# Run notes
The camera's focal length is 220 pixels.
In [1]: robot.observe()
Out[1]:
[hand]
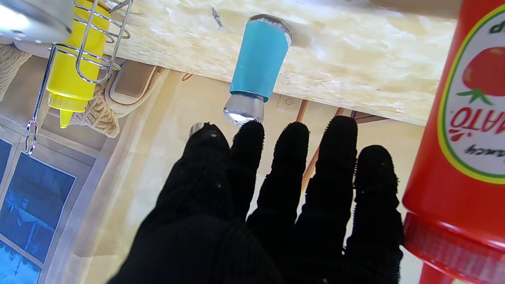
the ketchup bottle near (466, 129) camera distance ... 9.0 cm
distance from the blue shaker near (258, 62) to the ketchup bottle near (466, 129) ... 14.0 cm
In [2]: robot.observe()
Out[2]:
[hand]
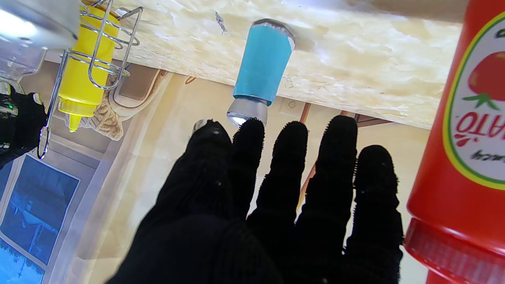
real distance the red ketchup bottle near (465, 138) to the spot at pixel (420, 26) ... 8.7 cm
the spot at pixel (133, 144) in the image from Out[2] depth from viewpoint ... 50.9 cm
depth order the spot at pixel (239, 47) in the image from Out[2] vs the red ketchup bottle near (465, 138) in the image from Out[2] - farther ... the spot at pixel (239, 47) in the image from Out[2]
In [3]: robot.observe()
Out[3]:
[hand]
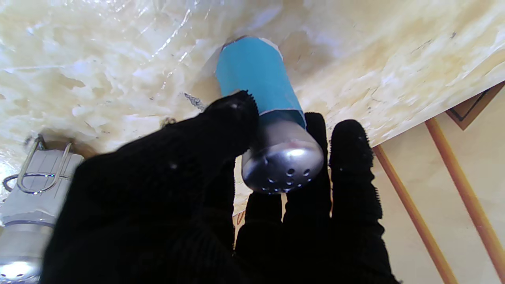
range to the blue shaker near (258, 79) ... 11.5 cm
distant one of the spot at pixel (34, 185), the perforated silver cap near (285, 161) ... the spot at pixel (34, 185)
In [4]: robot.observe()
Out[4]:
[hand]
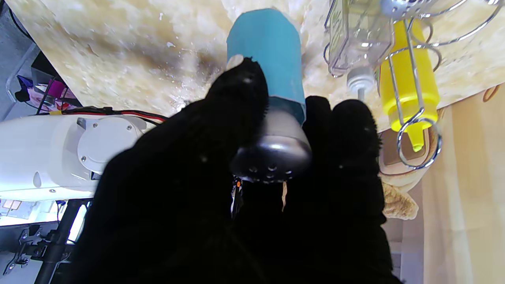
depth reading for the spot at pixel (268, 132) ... 9.6 cm
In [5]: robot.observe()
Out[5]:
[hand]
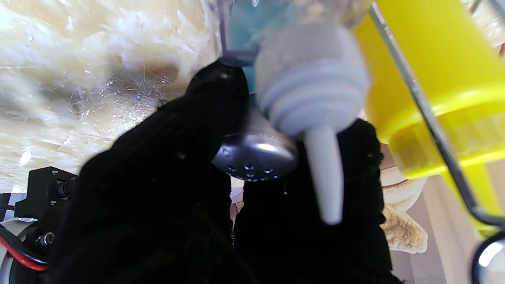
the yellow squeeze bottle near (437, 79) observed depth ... 7.0 cm
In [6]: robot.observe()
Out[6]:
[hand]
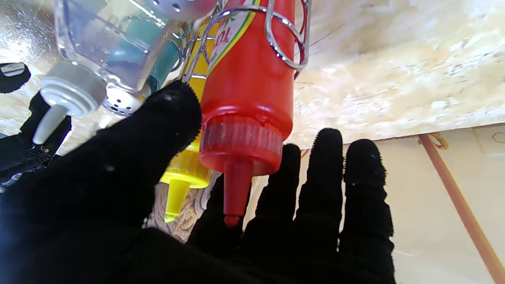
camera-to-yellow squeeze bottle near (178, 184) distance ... 13.6 cm
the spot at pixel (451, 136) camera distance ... 27.1 cm
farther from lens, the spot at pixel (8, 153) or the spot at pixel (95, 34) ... the spot at pixel (8, 153)
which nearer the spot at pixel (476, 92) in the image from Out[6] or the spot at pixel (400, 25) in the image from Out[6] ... the spot at pixel (400, 25) in the image from Out[6]
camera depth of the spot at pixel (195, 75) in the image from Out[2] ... 47.4 cm
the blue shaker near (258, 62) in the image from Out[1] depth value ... 18.1 cm
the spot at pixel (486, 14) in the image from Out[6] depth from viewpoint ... 14.7 cm
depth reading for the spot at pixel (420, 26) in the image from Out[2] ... 13.5 cm
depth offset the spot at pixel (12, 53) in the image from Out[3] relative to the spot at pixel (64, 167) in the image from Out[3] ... -5.2 cm
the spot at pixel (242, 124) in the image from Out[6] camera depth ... 8.9 cm
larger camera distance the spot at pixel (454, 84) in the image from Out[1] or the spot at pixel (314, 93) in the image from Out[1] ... the spot at pixel (314, 93) in the image from Out[1]
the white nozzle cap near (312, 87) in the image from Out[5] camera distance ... 7.1 cm
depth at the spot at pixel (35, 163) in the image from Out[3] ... 15.9 cm
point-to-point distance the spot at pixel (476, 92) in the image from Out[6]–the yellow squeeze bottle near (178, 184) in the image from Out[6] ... 28.5 cm
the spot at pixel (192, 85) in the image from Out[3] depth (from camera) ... 15.6 cm
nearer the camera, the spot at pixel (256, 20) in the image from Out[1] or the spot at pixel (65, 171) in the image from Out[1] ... the spot at pixel (256, 20) in the image from Out[1]
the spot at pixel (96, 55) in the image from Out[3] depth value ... 12.5 cm
